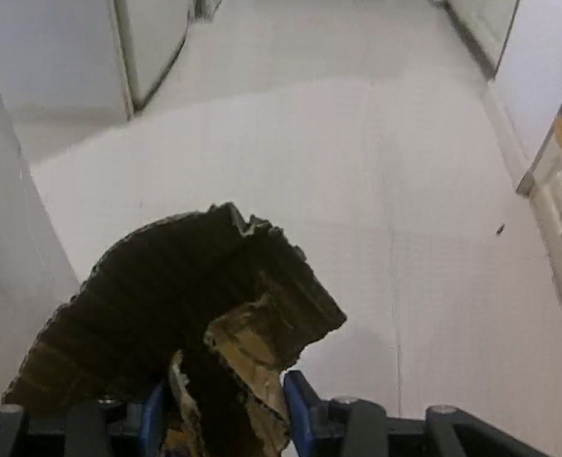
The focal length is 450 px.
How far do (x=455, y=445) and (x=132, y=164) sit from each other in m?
1.069

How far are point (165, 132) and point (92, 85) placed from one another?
237 mm

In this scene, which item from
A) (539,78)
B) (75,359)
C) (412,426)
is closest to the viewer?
(412,426)

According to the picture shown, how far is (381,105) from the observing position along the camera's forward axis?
1.283 m

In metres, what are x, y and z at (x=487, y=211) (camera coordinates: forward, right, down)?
(1.020, 0.505, -0.049)

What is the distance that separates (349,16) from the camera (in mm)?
1758

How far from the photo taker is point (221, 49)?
1470 millimetres

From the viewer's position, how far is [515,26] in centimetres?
113.1

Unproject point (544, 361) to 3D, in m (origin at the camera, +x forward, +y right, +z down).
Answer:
(0.762, 0.533, 0.247)

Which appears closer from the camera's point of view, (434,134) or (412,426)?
(412,426)

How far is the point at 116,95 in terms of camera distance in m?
1.092

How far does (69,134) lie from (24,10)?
37.5 cm

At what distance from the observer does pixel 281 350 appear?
0.444ft

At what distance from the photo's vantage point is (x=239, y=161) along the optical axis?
1072mm

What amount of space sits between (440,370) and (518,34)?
0.990 metres

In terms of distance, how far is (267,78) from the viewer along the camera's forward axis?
4.404 ft

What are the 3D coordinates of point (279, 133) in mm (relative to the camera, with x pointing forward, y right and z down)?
(1154, -2, -246)

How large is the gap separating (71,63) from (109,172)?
32.0cm

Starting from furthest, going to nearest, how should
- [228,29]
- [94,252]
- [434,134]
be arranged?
[228,29]
[434,134]
[94,252]

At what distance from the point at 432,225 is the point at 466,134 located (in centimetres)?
42.2

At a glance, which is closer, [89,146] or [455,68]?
[89,146]

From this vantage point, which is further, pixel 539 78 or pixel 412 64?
pixel 412 64

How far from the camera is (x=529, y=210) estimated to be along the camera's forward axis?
3.405 ft
